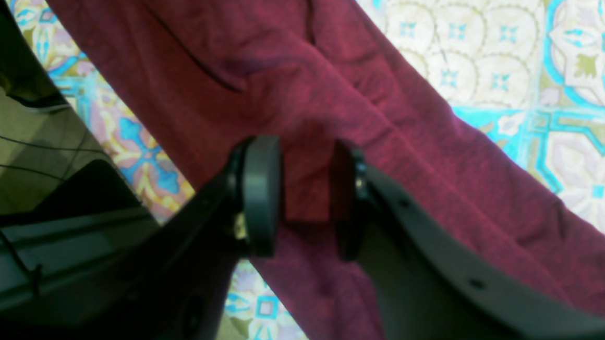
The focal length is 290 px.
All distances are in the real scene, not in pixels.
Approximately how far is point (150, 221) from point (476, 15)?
1.128 ft

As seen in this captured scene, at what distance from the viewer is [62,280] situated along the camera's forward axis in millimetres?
196

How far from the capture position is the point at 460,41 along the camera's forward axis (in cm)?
17.1

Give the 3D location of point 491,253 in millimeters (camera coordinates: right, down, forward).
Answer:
(95, 42, 144)

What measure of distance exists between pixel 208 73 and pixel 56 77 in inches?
4.44

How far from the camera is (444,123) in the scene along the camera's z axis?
0.17 metres

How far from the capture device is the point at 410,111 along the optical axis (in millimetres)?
169

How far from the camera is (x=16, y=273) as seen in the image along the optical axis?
0.17 metres

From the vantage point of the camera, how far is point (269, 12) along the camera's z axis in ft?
0.57

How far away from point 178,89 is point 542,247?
0.23m

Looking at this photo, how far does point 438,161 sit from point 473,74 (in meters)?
0.06

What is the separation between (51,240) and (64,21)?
155mm

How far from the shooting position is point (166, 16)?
0.18m

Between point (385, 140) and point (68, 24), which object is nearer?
point (385, 140)

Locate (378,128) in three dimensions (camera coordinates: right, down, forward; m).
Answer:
(0.040, -0.022, 0.150)

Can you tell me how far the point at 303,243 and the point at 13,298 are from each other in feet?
0.58

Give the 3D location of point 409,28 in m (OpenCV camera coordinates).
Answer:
(0.064, -0.085, 0.174)

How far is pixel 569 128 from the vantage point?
6.49 inches

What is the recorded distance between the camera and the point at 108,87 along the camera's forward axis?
18.8cm

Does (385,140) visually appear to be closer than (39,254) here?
Yes
